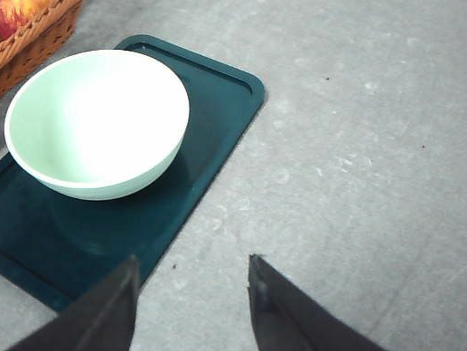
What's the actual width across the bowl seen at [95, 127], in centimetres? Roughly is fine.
13 cm

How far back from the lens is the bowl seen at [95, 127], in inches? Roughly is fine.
14 in

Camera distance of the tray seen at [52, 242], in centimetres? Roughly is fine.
31 cm

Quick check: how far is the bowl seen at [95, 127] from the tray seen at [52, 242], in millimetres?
103 mm

